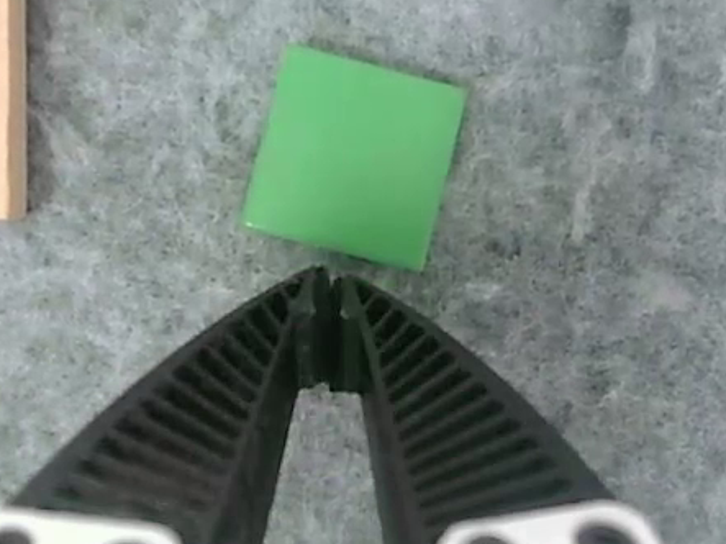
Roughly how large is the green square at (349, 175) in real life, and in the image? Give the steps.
True size ≈ 3.6 cm
Edge pixels: (330, 249), (378, 65)
Size in the image = √((378 − 330)² + (249 − 65)²) = 190 px
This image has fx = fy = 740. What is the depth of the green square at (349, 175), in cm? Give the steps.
Depth = focal length × true size ÷ size in the image = 740 × 3.6 ÷ 190 = 14.0 cm
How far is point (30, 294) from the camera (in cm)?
13.5
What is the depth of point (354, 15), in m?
0.145
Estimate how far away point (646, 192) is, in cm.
15.3
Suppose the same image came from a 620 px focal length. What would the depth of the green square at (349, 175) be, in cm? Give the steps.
Depth = focal length × true size ÷ size in the image = 620 × 3.6 ÷ 190 = 11.7 cm
